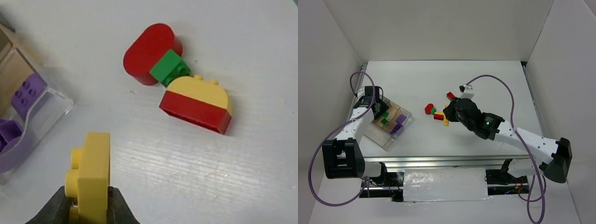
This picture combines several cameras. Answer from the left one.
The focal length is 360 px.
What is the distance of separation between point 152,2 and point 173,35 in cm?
7.9

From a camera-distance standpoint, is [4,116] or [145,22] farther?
[4,116]

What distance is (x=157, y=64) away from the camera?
0.376 metres

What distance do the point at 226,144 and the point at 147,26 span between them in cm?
14.7

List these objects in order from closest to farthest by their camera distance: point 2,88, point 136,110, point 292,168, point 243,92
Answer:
point 292,168 → point 243,92 → point 136,110 → point 2,88

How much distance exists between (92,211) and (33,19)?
44.9 cm

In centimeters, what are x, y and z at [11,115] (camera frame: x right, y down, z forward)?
(-18.8, 0.4, 47.3)

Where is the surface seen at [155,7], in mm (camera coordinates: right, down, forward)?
(6, -120, 433)

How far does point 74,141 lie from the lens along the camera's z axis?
0.431m

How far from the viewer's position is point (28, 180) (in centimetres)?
44.2

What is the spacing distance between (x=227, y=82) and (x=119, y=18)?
6.24 inches

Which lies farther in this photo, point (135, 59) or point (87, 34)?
point (87, 34)

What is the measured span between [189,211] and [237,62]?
6.19 inches

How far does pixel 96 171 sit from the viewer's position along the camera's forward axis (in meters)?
0.113

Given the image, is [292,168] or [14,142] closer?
[292,168]

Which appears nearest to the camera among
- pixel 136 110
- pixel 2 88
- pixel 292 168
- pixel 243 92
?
pixel 292 168

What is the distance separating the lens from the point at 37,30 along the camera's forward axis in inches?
19.53

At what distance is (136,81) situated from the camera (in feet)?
1.371

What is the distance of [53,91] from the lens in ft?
1.339

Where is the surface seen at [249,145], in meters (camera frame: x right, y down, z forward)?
(0.095, 0.033, 0.355)

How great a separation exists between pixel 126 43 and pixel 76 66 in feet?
0.239

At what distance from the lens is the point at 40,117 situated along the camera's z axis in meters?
0.453

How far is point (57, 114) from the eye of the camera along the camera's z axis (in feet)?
1.467
